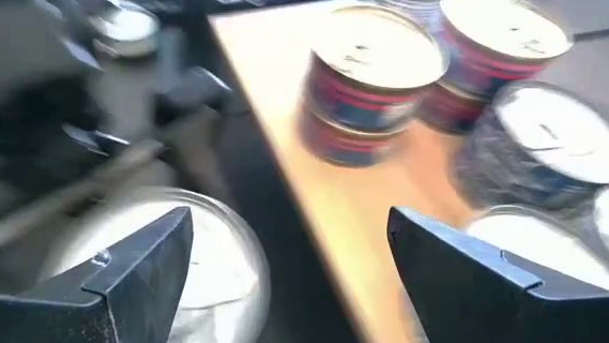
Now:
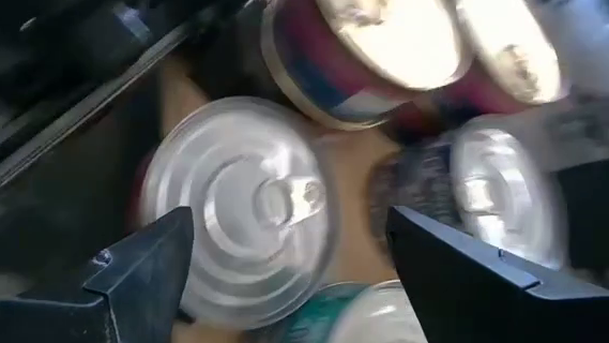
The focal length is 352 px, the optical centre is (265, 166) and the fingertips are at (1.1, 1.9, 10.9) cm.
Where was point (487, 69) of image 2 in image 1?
[489, 51]
